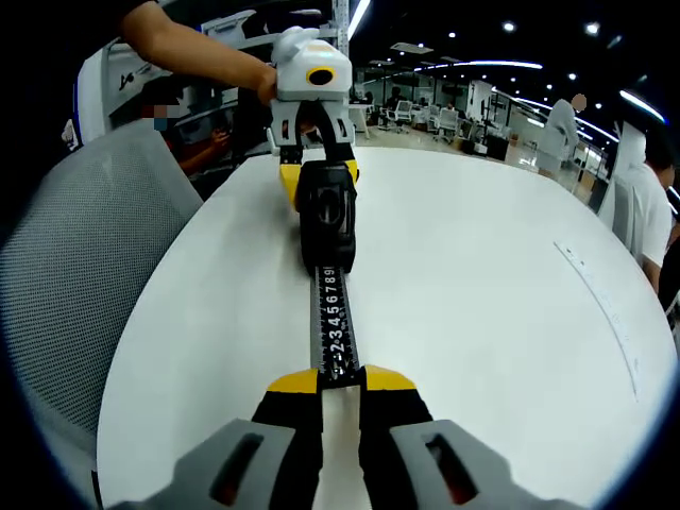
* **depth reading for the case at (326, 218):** 18 cm
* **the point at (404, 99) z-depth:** 439 cm
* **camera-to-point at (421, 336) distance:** 16 cm
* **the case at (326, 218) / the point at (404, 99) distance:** 605 cm
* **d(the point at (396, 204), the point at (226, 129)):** 123 cm
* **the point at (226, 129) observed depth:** 100 cm
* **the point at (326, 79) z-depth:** 18 cm
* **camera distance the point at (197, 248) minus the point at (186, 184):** -7 cm
